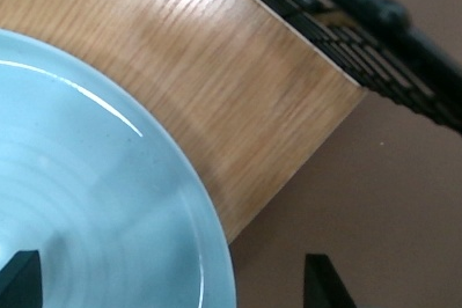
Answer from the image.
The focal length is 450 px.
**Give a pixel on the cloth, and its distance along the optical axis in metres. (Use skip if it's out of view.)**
skip

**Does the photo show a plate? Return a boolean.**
True

